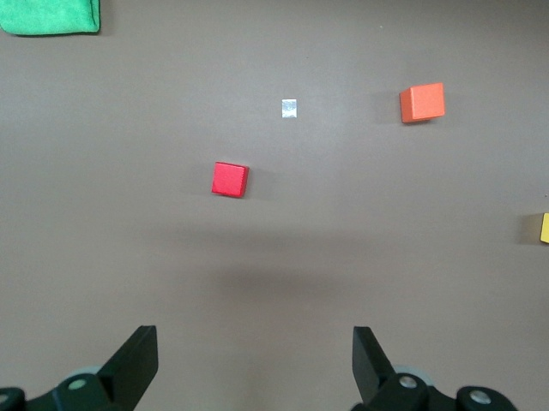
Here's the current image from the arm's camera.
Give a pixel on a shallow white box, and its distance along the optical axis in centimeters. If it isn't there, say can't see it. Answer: can't see it
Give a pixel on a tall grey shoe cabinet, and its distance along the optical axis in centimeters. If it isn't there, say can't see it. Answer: can't see it
Is distance camera to the spot at pixel 422,163 smaller than 31 cm? Write 1 for yes and 0 for no. Answer: 0
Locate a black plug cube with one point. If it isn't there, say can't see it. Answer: can't see it
Say the depth of the red cube located at 230,179. If it isn't there, say can't see it. Answer: 52.6 cm
